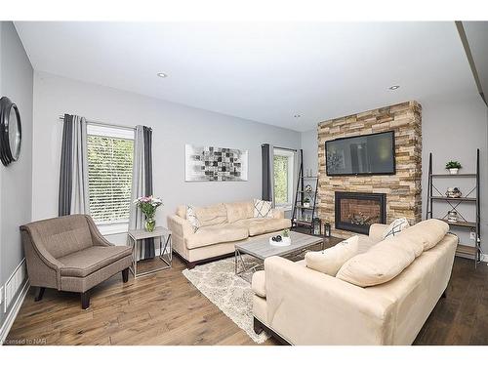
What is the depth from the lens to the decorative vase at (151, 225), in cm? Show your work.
Opposite edges: (150, 218), (150, 232)
Physical size across the line of sight: about 20.8 cm
Apparent size = 232 - 218 = 14 px
Focal length: about 220 px
Distance from the camera = focal length * physical size / apparent size = 220 * 20.8 / 14 = 326.9 cm
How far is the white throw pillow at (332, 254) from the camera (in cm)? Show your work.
Opposite edges: (305, 265), (359, 247)
Physical size across the line of sight: about 38.9 cm
Apparent size = sqrt((359 - 305)^2 + (265 - 247)^2) = 57 px
Distance from the camera = focal length * physical size / apparent size = 220 * 38.9 / 57 = 150.1 cm
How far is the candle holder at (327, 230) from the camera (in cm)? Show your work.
Opposite edges: (327, 222), (327, 237)
Physical size across the line of sight: about 34.0 cm
Apparent size = 237 - 222 = 15 px
Distance from the camera = focal length * physical size / apparent size = 220 * 34.0 / 15 = 498.7 cm
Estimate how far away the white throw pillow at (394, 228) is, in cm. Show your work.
Opposite edges: (382, 238), (409, 223)
Physical size across the line of sight: about 36.0 cm
Apparent size = sqrt((409 - 382)^2 + (238 - 223)^2) = 31 px
Distance from the camera = focal length * physical size / apparent size = 220 * 36.0 / 31 = 255.5 cm
